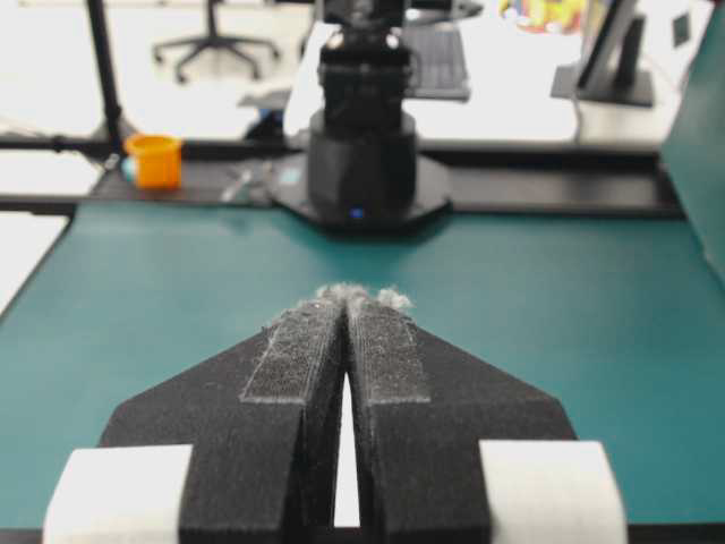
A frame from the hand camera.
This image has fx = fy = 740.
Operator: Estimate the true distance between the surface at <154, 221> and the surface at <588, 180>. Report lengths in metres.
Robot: approximately 0.528 metres
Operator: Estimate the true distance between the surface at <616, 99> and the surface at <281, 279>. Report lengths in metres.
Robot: approximately 0.797 metres
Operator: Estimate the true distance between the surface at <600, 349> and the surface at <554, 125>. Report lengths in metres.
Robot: approximately 0.581 metres
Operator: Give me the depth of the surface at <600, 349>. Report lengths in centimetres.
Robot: approximately 62.4 centimetres
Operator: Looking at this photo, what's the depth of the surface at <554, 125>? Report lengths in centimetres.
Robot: approximately 111.6 centimetres
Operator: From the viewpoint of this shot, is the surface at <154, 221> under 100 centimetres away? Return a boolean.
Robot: true
